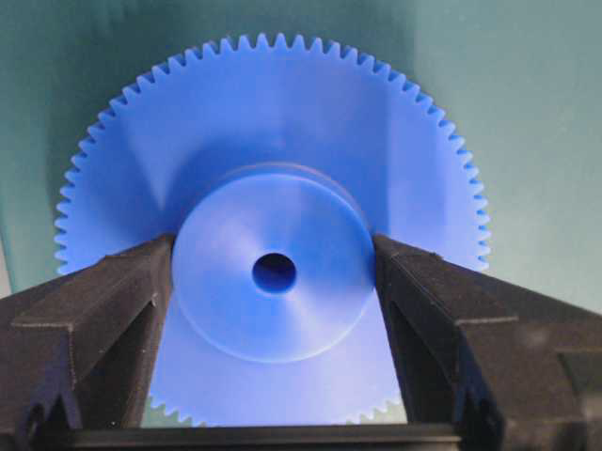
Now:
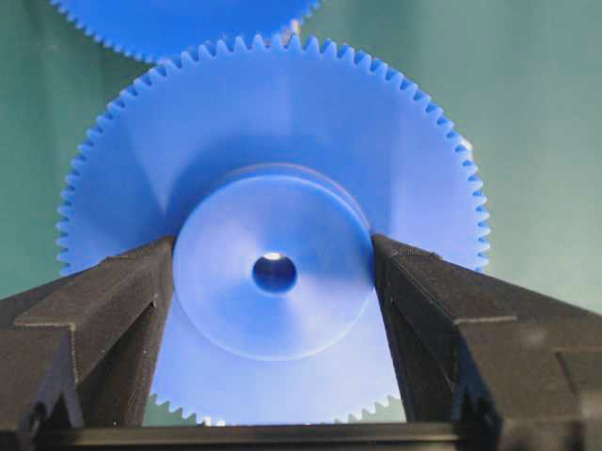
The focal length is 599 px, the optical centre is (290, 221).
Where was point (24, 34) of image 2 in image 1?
out of view
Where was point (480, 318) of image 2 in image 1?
on the gripper
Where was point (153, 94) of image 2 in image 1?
moved
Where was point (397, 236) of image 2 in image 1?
moved
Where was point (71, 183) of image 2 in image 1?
moved
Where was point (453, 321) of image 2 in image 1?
on the gripper
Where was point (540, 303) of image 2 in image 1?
on the gripper
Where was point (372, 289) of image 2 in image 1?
moved
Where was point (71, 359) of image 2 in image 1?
on the gripper
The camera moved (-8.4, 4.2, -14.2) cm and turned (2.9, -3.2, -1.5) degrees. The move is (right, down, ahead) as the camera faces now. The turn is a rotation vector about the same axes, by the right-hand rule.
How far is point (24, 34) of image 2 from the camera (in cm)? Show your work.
Match in image 1: out of view, so can't triangulate
Depth ≈ 31.7 cm
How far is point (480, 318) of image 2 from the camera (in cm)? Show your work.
Match in image 1: it moves with the camera, so can't triangulate
Depth ≈ 9.7 cm
